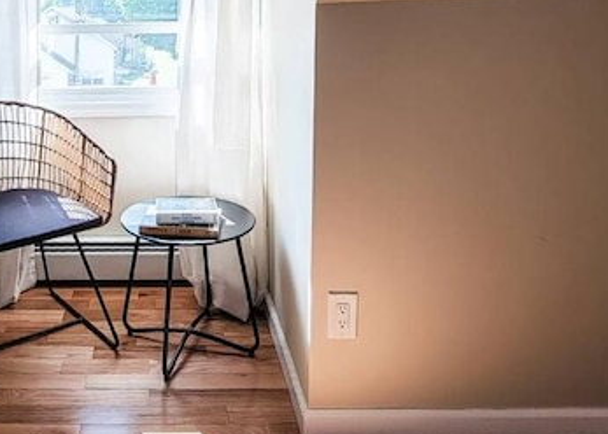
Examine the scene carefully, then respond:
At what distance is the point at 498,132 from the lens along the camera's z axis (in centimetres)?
202

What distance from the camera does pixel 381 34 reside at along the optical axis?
6.38 feet

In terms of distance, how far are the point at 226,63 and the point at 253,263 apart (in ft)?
2.56

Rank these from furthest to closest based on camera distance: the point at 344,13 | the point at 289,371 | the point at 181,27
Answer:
the point at 181,27 → the point at 289,371 → the point at 344,13

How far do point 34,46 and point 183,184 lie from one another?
2.69 ft

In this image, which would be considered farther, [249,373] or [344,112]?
[249,373]

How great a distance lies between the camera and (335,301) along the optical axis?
206 cm

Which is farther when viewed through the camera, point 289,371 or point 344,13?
point 289,371

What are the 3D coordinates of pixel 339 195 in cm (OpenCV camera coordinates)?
(9, -6, 201)

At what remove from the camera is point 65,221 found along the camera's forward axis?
2.52 meters

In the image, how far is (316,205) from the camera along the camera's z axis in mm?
2021

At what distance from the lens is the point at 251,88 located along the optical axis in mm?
2962

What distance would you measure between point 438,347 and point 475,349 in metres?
0.10

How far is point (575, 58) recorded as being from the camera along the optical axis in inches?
78.5

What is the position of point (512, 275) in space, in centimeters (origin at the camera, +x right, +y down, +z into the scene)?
(55, 15, 209)

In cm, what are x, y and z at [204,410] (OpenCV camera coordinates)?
(-29, 55, 228)

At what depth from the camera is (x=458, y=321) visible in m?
2.10

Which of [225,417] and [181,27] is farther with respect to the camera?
[181,27]

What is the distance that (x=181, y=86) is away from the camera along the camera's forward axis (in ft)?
9.74

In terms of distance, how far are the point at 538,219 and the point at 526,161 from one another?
0.52 ft

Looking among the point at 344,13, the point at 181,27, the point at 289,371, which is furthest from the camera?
the point at 181,27

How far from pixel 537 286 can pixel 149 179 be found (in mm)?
1766

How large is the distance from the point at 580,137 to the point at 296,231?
2.77 feet
